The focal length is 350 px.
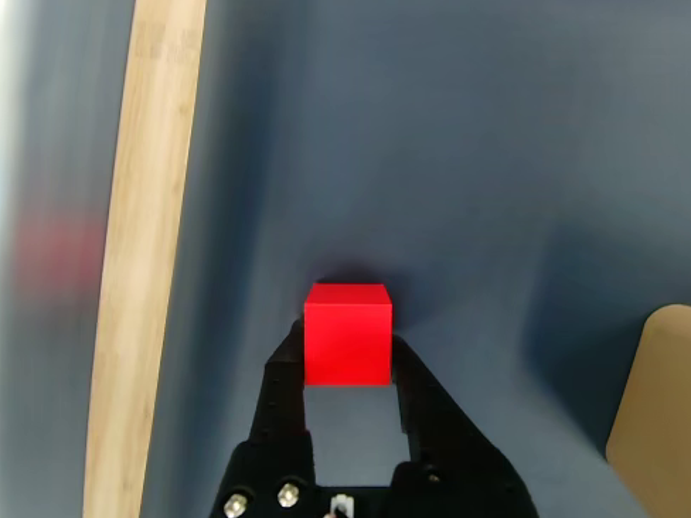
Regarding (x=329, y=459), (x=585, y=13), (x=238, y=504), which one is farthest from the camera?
(x=329, y=459)

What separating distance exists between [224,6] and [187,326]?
0.131 m

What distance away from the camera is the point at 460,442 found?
3.50 inches

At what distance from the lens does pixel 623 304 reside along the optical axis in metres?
0.133

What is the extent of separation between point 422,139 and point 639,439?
0.141 meters

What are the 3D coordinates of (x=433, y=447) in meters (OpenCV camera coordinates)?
(0.022, 0.048, 0.087)

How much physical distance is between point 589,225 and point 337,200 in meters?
0.097

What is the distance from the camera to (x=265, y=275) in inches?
5.87

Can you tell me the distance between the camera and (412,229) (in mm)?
137

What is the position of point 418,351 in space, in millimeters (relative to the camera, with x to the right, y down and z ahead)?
(31, 39, 146)

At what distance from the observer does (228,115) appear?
0.453 feet

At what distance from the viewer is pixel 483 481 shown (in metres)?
0.079

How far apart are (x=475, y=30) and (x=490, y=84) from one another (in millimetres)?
19

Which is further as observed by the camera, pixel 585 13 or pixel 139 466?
pixel 139 466

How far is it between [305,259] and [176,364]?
78 mm

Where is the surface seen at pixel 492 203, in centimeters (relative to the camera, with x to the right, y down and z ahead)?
(5.6, -2.1, 13.0)

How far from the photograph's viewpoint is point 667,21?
114mm

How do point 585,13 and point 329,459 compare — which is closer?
point 585,13

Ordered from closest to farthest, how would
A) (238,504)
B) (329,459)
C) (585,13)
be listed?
1. (238,504)
2. (585,13)
3. (329,459)

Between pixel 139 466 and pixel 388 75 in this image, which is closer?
pixel 388 75

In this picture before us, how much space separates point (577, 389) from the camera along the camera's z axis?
0.142 m

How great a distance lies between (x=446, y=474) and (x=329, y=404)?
0.268 ft

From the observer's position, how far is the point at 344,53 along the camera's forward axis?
12.7 centimetres
